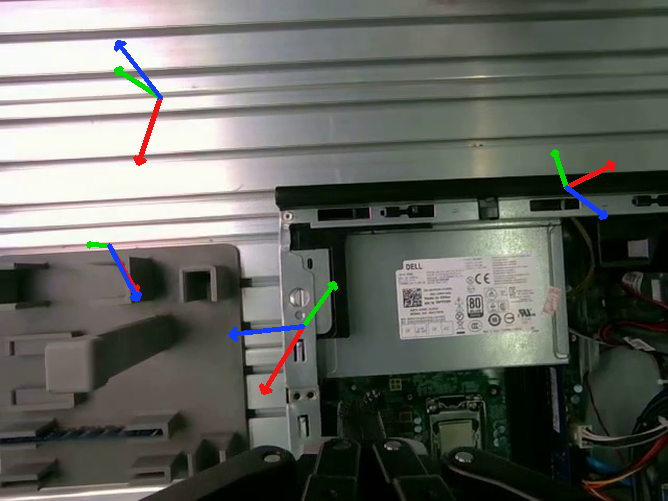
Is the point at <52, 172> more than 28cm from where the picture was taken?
Yes.
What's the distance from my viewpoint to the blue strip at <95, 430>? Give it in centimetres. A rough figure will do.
36
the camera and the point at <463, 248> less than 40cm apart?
Yes.
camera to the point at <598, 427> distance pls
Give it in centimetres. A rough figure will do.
38
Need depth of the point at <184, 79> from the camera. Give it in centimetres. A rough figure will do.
38
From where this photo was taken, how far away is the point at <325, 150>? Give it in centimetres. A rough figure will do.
38
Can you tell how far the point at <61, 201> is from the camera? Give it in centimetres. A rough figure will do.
38
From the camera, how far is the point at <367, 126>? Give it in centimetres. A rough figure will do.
39
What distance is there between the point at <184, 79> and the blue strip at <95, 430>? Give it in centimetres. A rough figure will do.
32
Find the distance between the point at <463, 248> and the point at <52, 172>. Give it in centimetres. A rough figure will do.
37
